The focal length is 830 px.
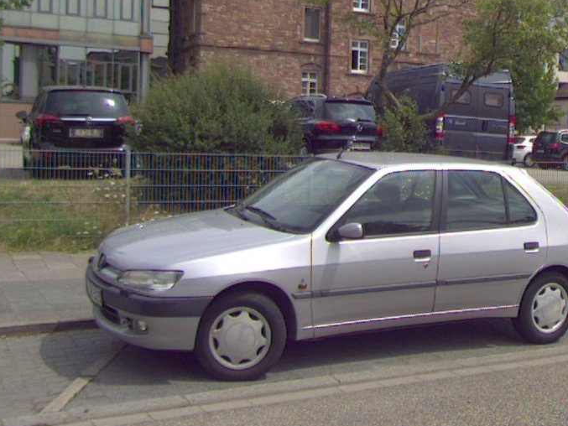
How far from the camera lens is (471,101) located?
1739 centimetres

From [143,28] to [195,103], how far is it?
1459 inches

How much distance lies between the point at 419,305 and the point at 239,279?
148 centimetres

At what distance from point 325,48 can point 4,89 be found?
18.3 metres

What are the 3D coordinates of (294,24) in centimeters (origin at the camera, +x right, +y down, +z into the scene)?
(73, -1116, 5082)

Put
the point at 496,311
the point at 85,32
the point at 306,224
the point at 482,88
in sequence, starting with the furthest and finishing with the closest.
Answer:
1. the point at 85,32
2. the point at 482,88
3. the point at 496,311
4. the point at 306,224

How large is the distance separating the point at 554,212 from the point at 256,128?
653 cm

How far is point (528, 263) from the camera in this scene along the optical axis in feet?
21.1

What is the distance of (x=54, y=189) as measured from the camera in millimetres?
12551

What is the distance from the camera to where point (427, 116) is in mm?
17172

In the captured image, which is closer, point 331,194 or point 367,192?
point 331,194

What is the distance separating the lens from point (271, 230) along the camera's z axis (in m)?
5.48

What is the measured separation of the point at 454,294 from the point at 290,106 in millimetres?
7689

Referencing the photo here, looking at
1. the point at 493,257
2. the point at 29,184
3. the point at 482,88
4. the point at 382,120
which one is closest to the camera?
the point at 493,257

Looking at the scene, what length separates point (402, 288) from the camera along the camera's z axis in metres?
5.96

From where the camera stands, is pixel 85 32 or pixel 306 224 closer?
pixel 306 224

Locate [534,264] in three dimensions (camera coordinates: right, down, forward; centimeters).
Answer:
(202, 40, 645)

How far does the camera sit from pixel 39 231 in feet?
34.2

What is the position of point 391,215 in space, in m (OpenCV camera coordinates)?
(0.85, 0.02, 6.43)

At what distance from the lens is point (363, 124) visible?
16.9 meters

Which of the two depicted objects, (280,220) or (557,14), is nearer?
(280,220)

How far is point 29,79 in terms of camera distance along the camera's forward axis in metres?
46.2

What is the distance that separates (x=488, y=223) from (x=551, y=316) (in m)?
1.05
